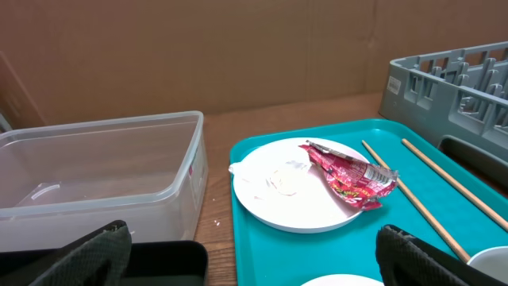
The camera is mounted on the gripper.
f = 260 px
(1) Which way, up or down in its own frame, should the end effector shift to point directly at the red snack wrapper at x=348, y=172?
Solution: down
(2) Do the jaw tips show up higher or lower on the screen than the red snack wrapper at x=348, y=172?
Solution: lower
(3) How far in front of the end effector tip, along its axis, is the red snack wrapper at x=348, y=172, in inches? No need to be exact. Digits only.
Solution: 8
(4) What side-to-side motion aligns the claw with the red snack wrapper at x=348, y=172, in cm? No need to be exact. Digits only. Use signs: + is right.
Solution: 12
